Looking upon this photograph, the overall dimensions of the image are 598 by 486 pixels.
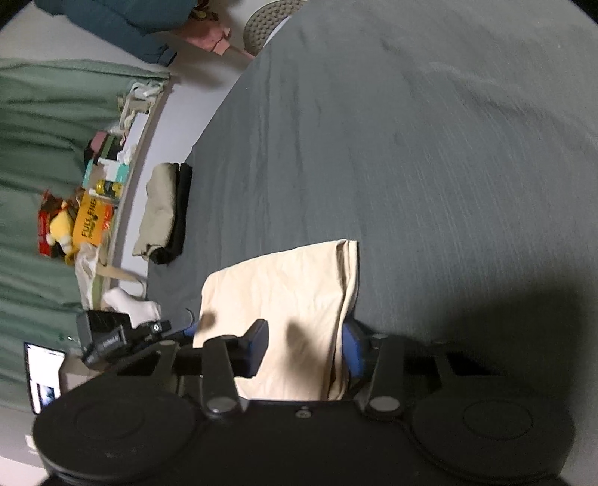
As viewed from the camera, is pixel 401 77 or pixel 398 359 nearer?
pixel 398 359

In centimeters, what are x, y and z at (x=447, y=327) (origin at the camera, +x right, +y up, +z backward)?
(6.3, -3.0, -10.8)

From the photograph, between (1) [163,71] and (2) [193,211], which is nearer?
(2) [193,211]

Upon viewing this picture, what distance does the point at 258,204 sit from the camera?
264 mm

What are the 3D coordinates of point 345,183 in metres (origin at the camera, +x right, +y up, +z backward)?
(0.026, 0.048, -0.174)

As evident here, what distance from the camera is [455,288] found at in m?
0.11

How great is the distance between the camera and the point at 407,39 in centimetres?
14.1

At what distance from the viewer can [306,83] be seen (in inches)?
9.17

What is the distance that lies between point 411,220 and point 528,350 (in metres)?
0.08

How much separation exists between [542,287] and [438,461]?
3.29 inches

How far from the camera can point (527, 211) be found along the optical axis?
0.281 feet

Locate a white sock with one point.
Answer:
(131, 305)

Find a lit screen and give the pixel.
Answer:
(43,370)

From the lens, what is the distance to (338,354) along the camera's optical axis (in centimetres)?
15.0

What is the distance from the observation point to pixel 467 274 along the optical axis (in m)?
0.10

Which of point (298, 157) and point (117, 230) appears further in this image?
point (117, 230)

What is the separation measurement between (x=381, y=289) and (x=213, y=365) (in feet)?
0.31

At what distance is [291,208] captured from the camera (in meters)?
0.22

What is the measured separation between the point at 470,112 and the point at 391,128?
0.171 ft
